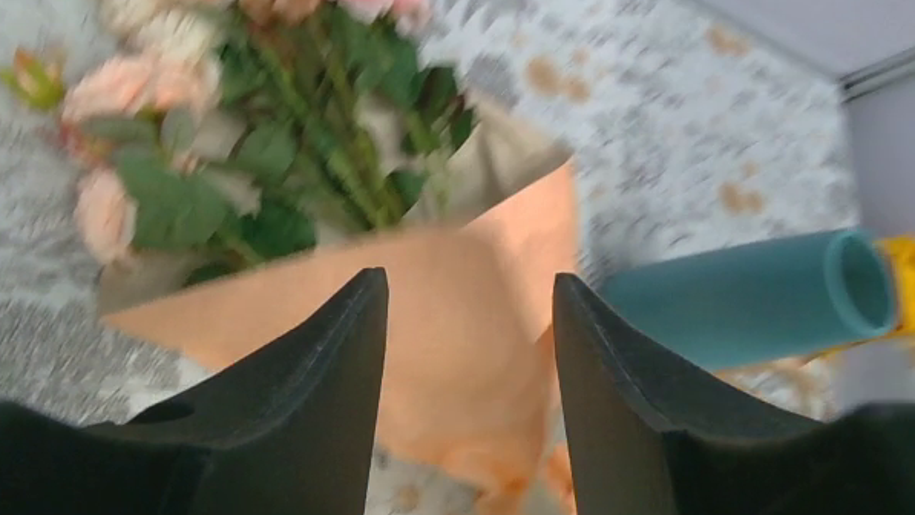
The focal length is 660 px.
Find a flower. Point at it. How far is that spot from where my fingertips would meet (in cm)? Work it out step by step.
Where the fingertips would meet: pixel (473, 285), depth ≈ 14.9 cm
Flower: pixel (108, 209), depth ≈ 35.2 cm
Ahead = object depth - fingertip depth = 35.2 - 14.9 = 20.3 cm
Right of the fingertips ≈ -20.0 cm
Down from the fingertips ≈ -1.5 cm
Straight-line distance = √(ahead² + right² + down²) = √(20.3² + (-20.0)² + (-1.5)²) = 28.5 cm
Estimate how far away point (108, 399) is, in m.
0.369
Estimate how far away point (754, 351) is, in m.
0.465
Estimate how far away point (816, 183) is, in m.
0.819
